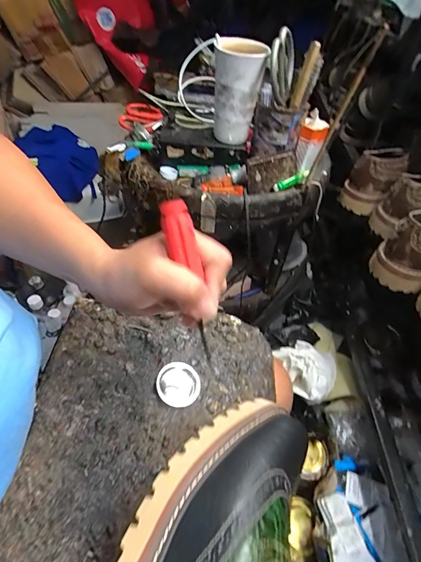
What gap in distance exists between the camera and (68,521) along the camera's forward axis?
25.9 cm

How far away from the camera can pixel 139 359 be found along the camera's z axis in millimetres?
367

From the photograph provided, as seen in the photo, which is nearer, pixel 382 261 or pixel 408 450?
pixel 382 261

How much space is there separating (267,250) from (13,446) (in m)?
0.61

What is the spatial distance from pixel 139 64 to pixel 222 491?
1.42 meters

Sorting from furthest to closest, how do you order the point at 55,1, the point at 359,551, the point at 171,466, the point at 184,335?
the point at 55,1 > the point at 359,551 > the point at 184,335 > the point at 171,466

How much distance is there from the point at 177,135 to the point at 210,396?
0.45 metres

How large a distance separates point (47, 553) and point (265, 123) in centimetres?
58.5

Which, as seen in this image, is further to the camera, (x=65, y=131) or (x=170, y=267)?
(x=65, y=131)

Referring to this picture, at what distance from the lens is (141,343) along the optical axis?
379mm

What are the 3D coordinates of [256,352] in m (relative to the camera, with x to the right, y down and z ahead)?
(0.059, 0.092, 0.421)

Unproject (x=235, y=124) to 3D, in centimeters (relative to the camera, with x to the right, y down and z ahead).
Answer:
(4.2, -25.9, 54.1)

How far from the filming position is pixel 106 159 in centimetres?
60.2

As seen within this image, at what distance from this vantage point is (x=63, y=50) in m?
1.25

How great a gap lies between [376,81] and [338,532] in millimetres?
981

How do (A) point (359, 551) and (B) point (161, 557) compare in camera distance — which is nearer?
(B) point (161, 557)

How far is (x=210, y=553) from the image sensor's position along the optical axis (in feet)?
0.57

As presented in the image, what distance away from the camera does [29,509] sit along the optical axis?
258 mm

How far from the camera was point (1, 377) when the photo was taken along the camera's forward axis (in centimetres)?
25.8

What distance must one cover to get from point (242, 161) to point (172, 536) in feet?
1.75

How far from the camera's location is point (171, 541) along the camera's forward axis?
189 millimetres

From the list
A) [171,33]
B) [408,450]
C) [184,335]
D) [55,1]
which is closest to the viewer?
[184,335]

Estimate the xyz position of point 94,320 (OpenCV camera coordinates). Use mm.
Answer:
(-135, 46, 376)
